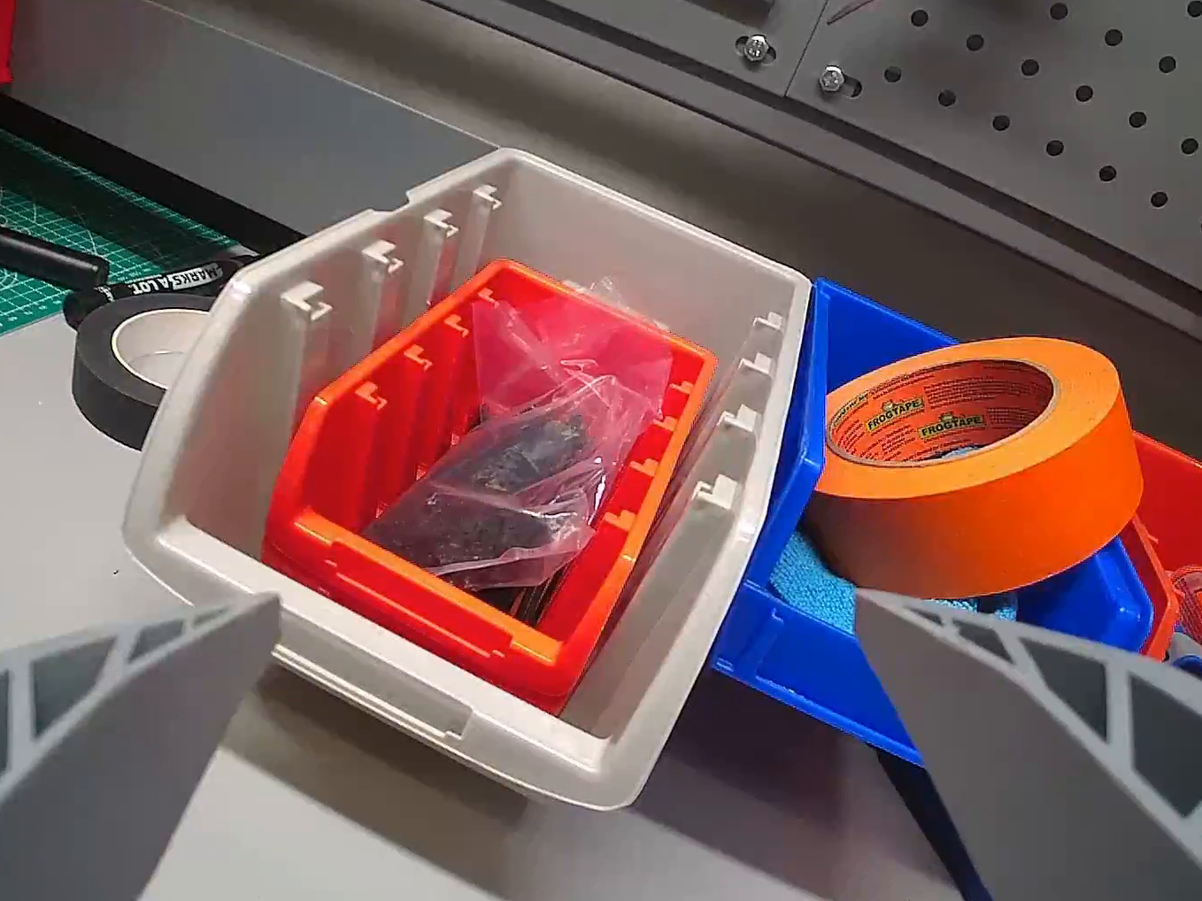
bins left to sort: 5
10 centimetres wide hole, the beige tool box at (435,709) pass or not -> No
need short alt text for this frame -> Gripper view of nested storage bins on a workbench
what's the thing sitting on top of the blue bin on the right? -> a roll of orange tape
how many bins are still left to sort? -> There are 5 bins left to sort.
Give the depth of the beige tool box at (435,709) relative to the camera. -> 21.2 centimetres
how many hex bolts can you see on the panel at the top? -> two
